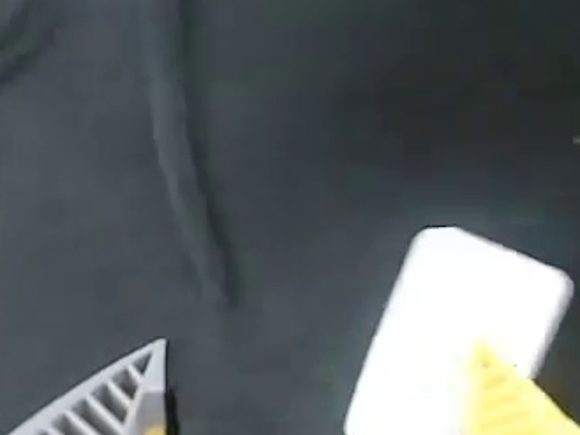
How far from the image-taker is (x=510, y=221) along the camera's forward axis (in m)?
0.193

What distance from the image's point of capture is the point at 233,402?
19.7 cm

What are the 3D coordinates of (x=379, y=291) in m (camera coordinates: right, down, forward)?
(0.022, 0.018, 0.195)

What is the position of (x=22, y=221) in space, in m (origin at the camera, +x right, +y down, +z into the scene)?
(-0.072, 0.001, 0.211)

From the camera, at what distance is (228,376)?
19.8 cm

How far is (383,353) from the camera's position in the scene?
18.9 cm

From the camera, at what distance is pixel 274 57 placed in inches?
8.05

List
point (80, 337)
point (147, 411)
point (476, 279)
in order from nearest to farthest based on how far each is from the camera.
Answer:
point (147, 411)
point (476, 279)
point (80, 337)

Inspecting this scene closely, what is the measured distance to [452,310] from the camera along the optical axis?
0.184 m

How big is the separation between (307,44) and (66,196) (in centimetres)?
7.4

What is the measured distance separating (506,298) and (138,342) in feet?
0.295

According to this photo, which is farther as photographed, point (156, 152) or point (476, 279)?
point (156, 152)

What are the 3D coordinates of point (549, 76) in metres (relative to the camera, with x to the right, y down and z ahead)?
(0.060, -0.033, 0.194)

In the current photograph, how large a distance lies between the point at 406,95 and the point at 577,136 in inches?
1.56

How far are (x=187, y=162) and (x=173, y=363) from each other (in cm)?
5.2

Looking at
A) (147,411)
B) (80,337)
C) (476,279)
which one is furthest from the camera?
(80,337)

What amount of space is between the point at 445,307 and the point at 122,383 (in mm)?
91

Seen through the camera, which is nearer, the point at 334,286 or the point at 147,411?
the point at 147,411

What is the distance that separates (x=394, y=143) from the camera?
19.8 centimetres

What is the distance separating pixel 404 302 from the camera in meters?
0.189

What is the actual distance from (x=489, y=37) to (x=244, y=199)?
0.229 feet

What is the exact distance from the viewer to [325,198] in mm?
200

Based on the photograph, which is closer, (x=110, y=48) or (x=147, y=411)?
(x=147, y=411)
